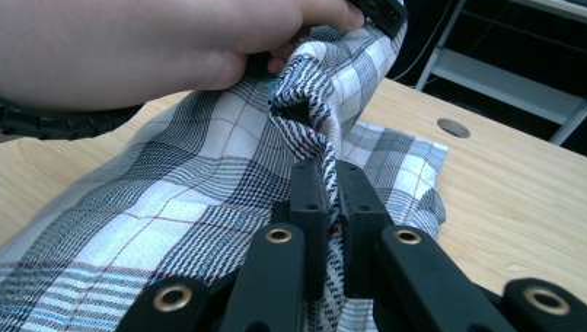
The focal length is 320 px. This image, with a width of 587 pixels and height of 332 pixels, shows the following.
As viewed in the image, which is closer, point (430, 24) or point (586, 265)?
point (586, 265)

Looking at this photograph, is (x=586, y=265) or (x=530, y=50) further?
(x=530, y=50)

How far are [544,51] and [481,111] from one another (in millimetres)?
461

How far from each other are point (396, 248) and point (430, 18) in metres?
2.050

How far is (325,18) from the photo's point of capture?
0.693 ft

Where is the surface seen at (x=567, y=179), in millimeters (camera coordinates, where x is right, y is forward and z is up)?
(364, 413, -18)

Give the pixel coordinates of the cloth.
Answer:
(207,178)

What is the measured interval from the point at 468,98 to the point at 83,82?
2.203m

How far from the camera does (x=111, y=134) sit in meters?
0.303

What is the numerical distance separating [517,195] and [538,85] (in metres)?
1.676

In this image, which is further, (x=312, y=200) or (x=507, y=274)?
(x=507, y=274)

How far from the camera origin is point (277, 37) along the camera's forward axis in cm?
18.9

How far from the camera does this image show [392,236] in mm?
72

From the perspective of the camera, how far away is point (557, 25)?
4.878ft

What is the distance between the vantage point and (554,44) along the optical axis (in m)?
1.528

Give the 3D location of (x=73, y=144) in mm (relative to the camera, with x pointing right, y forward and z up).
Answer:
(-198, 285, 19)

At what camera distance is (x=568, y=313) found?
0.052 meters

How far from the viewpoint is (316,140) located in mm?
126
